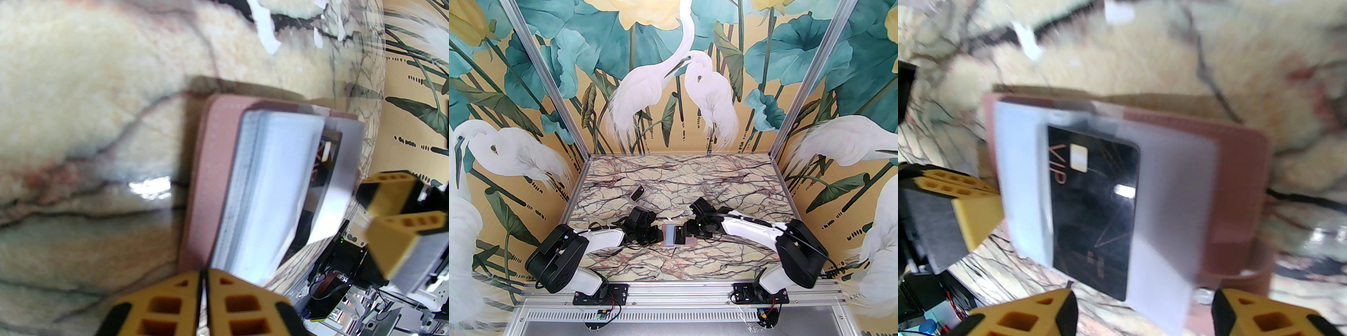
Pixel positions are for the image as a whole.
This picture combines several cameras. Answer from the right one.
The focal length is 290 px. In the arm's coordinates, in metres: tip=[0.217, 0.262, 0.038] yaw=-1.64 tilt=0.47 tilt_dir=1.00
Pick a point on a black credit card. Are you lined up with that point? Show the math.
Black credit card: pixel (1093, 208)
Where the gripper would land: (1174, 249)
Offset right in the picture ≈ -0.039 m
Offset up in the picture ≈ 0.009 m
Picture right, in the arm's axes = (cos(yaw), sin(yaw)) = (cos(-1.64), sin(-1.64)) = (-0.069, -0.998)
Picture up, in the arm's axes = (-sin(yaw), cos(yaw)) = (0.998, -0.069)
Move = offset right · picture right + offset up · picture up = -0.039 · (-0.069, -0.998) + 0.009 · (0.998, -0.069) = (0.012, 0.038) m
Goal = tip + move = (0.217, 0.262) + (0.012, 0.038) = (0.229, 0.300) m
Distance to move = √(0.012² + 0.038²) = 0.040 m
Lined up (within 0.02 m)? 0.040 ≥ 0.02, so no
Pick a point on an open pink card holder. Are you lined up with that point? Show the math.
Open pink card holder: pixel (1239, 155)
Where the gripper would land: (1174, 249)
Offset right in the picture ≈ 0.020 m
Offset up in the picture ≈ 0.039 m
Picture right, in the arm's axes = (cos(yaw), sin(yaw)) = (cos(-1.64), sin(-1.64)) = (-0.069, -0.998)
Picture up, in the arm's axes = (-sin(yaw), cos(yaw)) = (0.998, -0.069)
Move = offset right · picture right + offset up · picture up = 0.020 · (-0.069, -0.998) + 0.039 · (0.998, -0.069) = (0.038, -0.023) m
Goal = tip + move = (0.217, 0.262) + (0.038, -0.023) = (0.255, 0.239) m
Distance to move = √(0.038² + (-0.023)²) = 0.044 m
Lined up (within 0.02 m)? 0.044 ≥ 0.02, so no
